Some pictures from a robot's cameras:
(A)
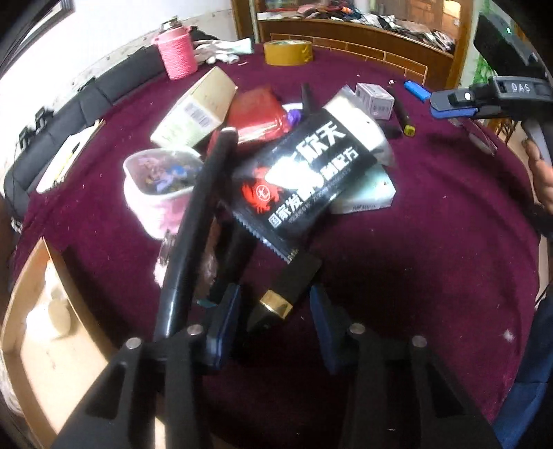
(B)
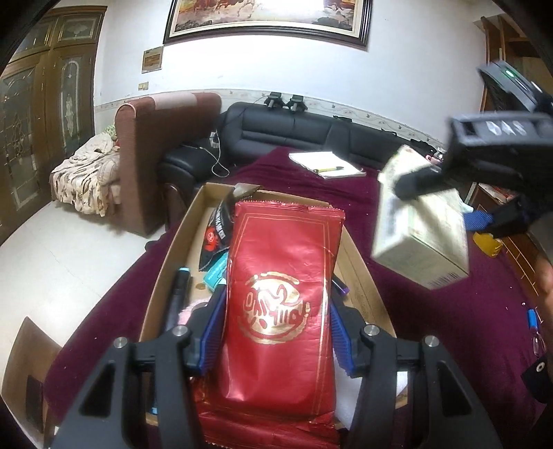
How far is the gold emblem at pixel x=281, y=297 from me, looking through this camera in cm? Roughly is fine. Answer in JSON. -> {"answer_cm": 10}
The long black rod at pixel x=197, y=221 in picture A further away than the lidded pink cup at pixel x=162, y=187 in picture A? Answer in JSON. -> {"answer": false}
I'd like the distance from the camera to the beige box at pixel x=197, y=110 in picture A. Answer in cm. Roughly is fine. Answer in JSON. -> {"answer_cm": 16}
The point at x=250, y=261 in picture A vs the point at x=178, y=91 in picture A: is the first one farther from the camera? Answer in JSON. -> {"answer": false}
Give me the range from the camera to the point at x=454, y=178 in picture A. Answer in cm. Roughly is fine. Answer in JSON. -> {"answer_cm": 16}
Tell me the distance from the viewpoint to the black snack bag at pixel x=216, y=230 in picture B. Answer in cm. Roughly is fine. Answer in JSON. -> {"answer_cm": 22}
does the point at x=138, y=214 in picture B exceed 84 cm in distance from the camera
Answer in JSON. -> {"answer": true}
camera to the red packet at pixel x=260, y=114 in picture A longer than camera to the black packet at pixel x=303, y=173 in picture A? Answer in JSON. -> {"answer": true}
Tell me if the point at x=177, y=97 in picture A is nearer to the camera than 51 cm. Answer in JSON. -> {"answer": true}
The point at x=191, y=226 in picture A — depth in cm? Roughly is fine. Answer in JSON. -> {"answer_cm": 10}
